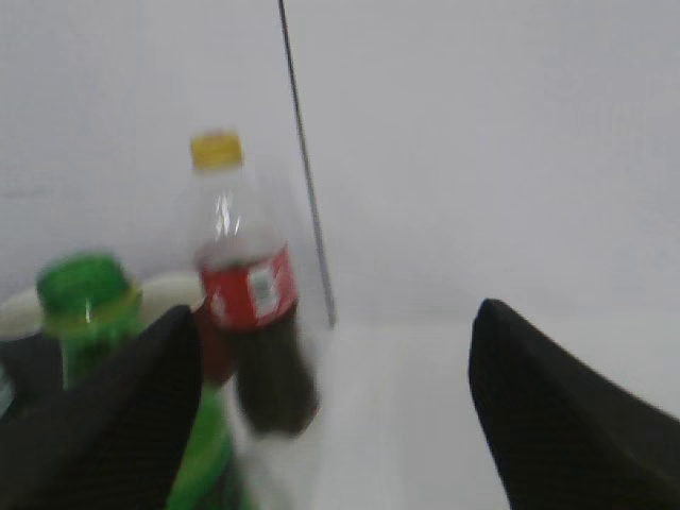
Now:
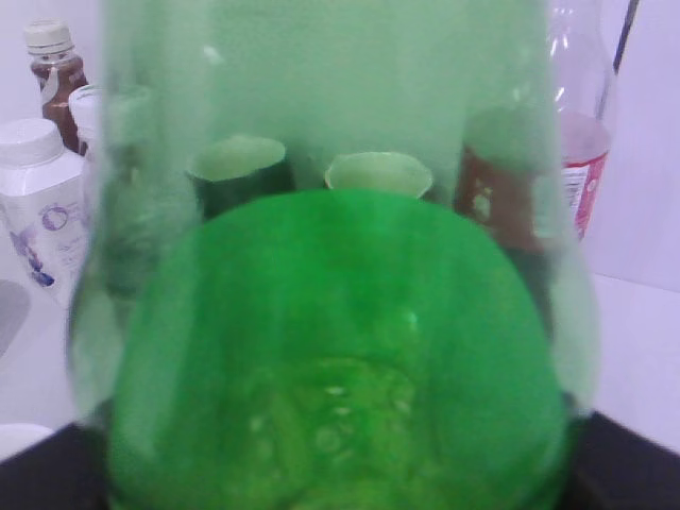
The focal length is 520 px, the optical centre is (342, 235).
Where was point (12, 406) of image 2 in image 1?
out of view
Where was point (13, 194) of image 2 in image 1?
out of view
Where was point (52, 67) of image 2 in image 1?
out of view
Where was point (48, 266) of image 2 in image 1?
out of view
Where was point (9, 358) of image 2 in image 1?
out of view
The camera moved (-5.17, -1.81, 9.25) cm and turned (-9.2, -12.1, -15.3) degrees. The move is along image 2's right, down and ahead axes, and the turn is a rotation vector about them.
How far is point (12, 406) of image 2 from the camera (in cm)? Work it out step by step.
Same point in image 1: out of view, so can't triangulate
Depth by eye ≈ 34.4 cm
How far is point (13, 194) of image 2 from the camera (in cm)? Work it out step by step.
Same point in image 1: out of view, so can't triangulate
Depth by eye ≈ 32.4 cm
